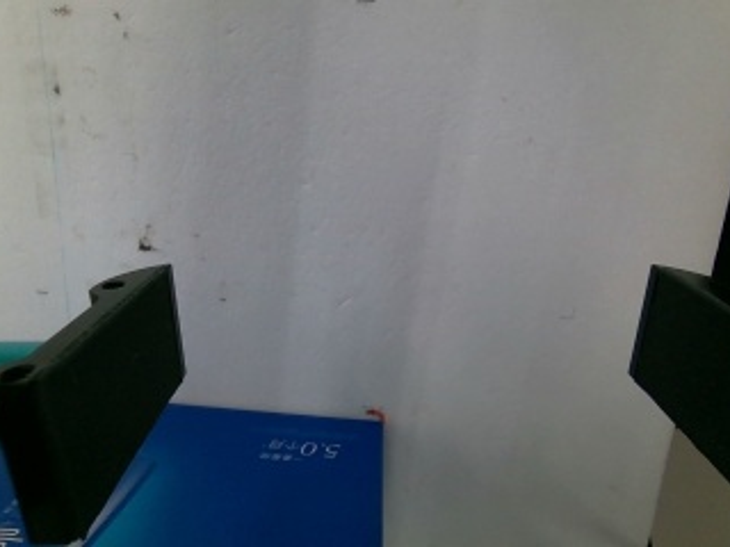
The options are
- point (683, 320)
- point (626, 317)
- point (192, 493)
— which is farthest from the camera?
point (626, 317)

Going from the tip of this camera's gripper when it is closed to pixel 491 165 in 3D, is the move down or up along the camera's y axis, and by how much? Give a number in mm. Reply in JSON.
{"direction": "up", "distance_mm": 52}

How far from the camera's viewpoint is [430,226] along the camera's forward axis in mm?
217

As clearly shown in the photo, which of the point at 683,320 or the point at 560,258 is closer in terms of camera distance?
the point at 683,320

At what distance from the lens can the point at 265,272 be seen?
0.223 metres

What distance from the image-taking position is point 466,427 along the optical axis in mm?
237

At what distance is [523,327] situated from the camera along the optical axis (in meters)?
0.225

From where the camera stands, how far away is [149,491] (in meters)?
0.180

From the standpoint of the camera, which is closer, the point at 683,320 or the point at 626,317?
the point at 683,320

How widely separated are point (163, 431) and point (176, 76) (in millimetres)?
154

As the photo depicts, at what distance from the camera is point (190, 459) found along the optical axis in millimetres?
200

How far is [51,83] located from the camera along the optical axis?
0.208 meters

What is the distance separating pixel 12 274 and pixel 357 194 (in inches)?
6.51

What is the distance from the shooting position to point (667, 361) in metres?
0.091

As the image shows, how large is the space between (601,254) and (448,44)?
0.111 meters

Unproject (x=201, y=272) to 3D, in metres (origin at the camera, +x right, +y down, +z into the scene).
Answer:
(-0.074, -0.001, 0.224)

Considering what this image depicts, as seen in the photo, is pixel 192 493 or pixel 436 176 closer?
pixel 192 493

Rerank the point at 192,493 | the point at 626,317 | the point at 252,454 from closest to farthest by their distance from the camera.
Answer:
the point at 192,493 → the point at 252,454 → the point at 626,317

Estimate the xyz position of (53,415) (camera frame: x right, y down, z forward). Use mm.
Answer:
(-40, 18, 63)

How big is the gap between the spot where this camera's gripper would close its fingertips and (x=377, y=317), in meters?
0.115

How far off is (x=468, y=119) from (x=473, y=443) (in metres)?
0.150

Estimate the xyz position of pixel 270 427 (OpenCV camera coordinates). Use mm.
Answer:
(-43, 70, 223)

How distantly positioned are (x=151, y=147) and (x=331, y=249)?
90 mm

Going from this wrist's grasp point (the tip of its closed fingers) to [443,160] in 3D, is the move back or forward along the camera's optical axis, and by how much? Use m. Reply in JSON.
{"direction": "forward", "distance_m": 0.098}

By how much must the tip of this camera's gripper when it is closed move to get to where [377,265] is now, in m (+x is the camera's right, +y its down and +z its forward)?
(-0.004, -0.010, 0.109)

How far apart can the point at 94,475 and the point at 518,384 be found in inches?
7.73

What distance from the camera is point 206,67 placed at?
205 mm
